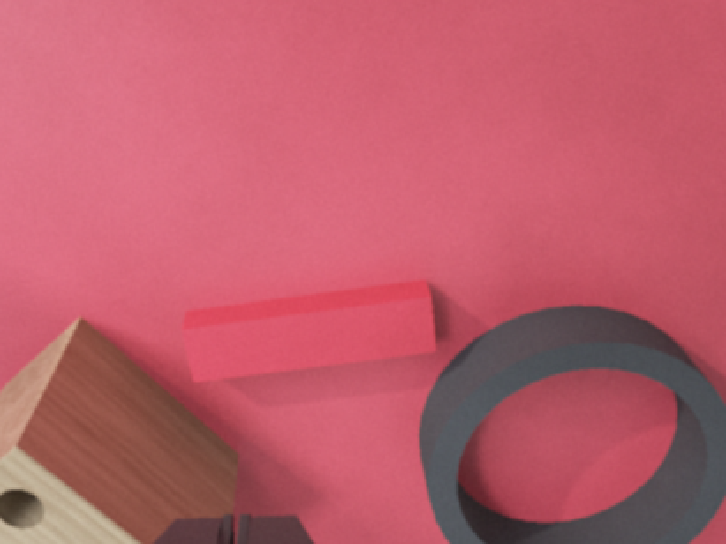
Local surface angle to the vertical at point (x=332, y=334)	90°
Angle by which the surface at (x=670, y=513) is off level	90°
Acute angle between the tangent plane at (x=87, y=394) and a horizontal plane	90°
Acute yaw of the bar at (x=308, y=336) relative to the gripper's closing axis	7°
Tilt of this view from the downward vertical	24°
